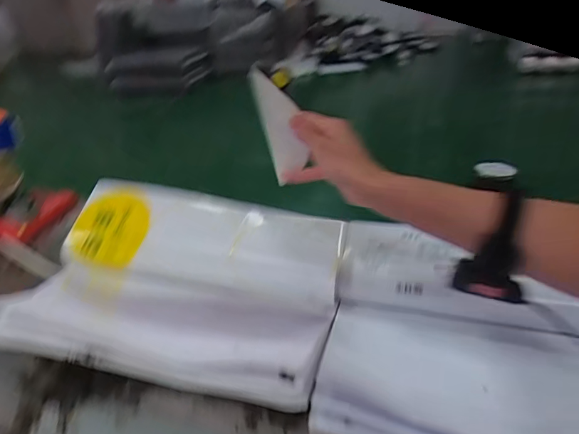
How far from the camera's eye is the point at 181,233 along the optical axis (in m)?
0.656

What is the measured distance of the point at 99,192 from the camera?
28.56 inches

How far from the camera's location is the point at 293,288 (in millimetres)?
608

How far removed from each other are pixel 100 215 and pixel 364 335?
0.443m

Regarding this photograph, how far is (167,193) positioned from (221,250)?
129mm

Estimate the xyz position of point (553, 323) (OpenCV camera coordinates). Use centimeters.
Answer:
(31.3, 12.7, 54.4)

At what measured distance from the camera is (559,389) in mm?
482

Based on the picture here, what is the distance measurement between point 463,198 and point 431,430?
22.0 cm

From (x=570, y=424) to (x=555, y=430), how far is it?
0.069ft

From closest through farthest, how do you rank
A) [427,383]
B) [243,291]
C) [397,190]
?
[397,190]
[427,383]
[243,291]

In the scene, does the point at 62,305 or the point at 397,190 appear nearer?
the point at 397,190

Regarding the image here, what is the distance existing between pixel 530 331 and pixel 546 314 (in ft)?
0.094

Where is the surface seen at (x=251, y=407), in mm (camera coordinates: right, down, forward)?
(-42, 208, 471)

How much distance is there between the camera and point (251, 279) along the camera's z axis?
622 millimetres

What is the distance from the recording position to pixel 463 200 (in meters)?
0.412

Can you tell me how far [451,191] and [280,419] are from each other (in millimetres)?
288

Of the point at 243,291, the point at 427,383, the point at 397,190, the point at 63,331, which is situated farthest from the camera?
the point at 243,291

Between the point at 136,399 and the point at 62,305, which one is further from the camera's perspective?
the point at 62,305

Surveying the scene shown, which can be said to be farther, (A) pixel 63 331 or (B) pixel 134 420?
(A) pixel 63 331

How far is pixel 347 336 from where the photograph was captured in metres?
0.538

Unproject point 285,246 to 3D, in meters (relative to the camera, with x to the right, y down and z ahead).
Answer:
(-0.007, 0.041, 0.605)

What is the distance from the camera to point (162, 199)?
2.209ft

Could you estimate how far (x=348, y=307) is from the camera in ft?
1.947
